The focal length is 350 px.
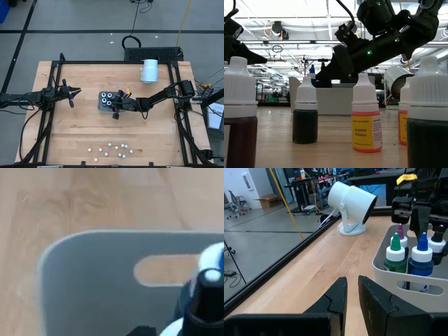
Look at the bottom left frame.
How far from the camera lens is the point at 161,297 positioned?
170 millimetres

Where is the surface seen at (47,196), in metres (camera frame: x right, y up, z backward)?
(-0.057, 0.050, -0.331)

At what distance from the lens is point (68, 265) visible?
0.485 ft

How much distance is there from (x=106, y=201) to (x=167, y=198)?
5.9 cm

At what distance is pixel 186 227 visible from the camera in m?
0.297

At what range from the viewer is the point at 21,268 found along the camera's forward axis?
253 millimetres

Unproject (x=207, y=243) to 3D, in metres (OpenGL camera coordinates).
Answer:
(0.044, 0.004, -0.153)

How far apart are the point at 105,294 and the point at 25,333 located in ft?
0.232

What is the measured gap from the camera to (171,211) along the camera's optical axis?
0.315m

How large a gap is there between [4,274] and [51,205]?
0.303 ft

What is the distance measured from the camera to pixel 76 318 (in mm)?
166

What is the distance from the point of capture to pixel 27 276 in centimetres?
24.7

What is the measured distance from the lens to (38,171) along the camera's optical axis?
36.7 cm

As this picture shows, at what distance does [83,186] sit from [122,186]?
3.8 cm

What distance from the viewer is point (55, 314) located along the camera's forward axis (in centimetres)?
14.9

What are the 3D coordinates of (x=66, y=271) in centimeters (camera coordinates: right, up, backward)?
(-1.8, -0.8, -14.9)
